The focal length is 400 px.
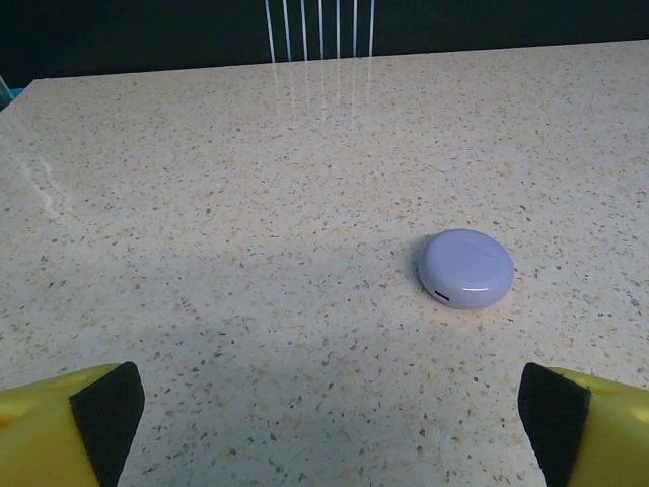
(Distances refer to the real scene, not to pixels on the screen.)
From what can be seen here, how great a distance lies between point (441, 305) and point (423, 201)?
8.6cm

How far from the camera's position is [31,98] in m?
0.401

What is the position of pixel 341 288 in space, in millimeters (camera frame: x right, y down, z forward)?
(9, 25, 221)

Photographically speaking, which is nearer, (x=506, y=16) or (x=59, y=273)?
(x=59, y=273)

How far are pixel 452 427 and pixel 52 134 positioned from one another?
39.1 centimetres

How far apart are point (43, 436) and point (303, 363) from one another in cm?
13.2

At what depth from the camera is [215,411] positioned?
0.175 meters

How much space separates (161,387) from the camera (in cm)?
18.4

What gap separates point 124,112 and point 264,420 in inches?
12.98

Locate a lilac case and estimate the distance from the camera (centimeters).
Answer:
(465, 267), 20.3 centimeters

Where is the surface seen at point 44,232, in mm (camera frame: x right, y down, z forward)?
(-187, -7, 260)

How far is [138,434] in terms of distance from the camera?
0.169m

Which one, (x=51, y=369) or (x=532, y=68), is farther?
(x=532, y=68)

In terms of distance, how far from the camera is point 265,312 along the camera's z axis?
0.211 m

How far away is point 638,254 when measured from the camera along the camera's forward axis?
0.759 feet

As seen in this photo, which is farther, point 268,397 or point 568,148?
point 568,148

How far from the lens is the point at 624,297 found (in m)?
0.210

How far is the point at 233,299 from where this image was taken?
0.218 m
